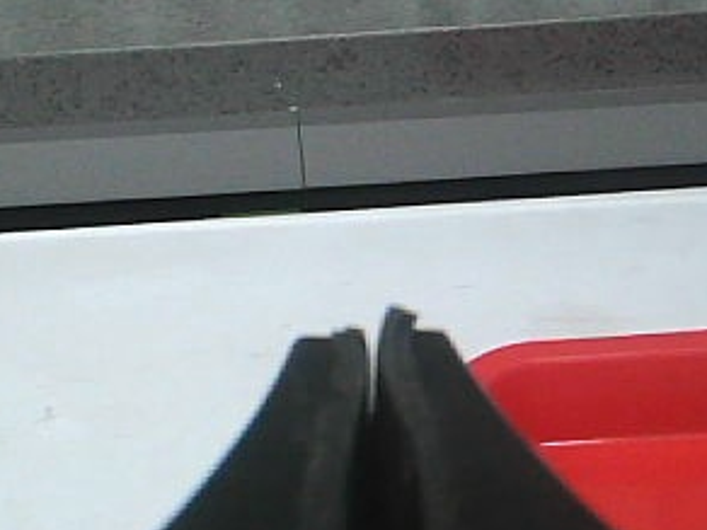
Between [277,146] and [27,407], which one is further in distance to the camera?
[277,146]

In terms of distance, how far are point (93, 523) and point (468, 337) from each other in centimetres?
17.6

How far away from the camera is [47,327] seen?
0.55 metres

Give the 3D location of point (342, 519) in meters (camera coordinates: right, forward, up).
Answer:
(-0.001, 0.089, -0.018)

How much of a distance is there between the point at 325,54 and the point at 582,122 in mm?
141

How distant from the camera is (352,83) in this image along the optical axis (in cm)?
60.7

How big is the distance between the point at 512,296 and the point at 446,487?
463 millimetres

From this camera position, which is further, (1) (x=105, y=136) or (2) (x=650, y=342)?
(1) (x=105, y=136)

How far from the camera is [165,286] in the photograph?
578 millimetres

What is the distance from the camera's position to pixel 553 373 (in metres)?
0.44

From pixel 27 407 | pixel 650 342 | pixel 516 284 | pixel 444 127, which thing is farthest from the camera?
pixel 444 127

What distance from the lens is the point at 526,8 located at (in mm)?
615

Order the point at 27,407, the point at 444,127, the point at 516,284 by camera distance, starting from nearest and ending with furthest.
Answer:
the point at 27,407 → the point at 516,284 → the point at 444,127

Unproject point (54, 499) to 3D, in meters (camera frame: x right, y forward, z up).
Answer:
(-0.108, 0.443, -0.084)

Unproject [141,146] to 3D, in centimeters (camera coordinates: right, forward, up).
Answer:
(-11.3, 63.3, 6.3)

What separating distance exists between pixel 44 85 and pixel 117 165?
5.9 centimetres

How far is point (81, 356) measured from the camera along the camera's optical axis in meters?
0.53

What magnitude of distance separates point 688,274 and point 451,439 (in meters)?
0.48

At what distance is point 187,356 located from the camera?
20.57 inches

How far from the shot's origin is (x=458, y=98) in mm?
609

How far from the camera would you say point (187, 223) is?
2.090ft
